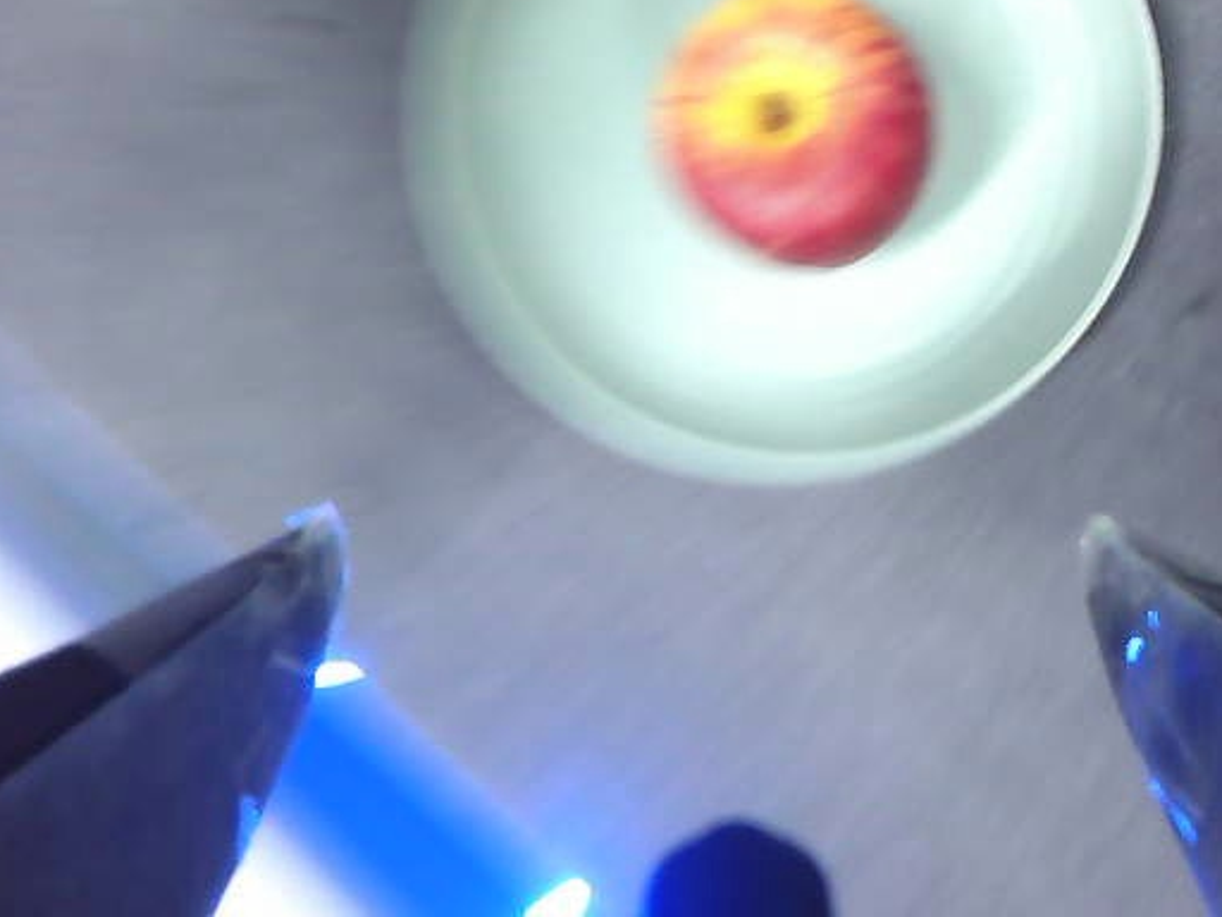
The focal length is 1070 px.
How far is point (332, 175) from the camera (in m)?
0.329
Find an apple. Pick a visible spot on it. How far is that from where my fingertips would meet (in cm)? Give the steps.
Where the fingertips would meet: at (719, 548), depth ≈ 13.4 cm
Apple: at (793, 103), depth ≈ 24.6 cm
Ahead = object depth - fingertip depth = 24.6 - 13.4 = 11.2 cm
Right of the fingertips ≈ 1.7 cm
Down from the fingertips ≈ -8.0 cm
Distance = √(ahead² + right² + down²) = √(11.2² + 1.7² + (-8.0)²) = 13.9 cm
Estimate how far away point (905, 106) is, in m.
0.245
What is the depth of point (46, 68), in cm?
34.0
